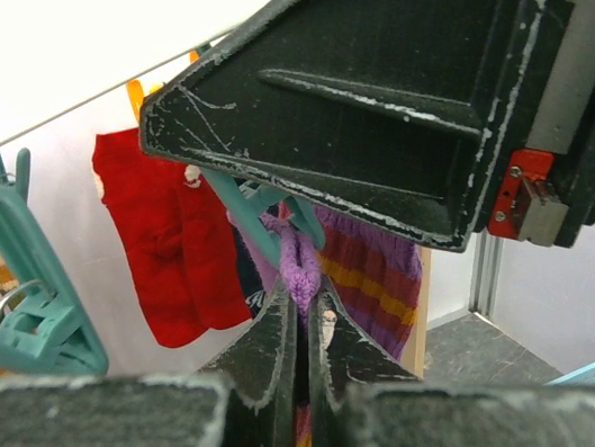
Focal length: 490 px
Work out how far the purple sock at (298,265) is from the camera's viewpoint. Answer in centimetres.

Around 13.5 centimetres.

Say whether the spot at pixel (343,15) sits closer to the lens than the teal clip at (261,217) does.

Yes.

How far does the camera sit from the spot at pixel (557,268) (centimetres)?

It's roughly 66.7 centimetres from the lens.

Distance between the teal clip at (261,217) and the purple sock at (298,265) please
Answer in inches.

The distance is about 0.7 inches.

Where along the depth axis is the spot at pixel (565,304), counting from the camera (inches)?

26.3 inches, roughly.

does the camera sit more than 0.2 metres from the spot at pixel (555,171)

No.

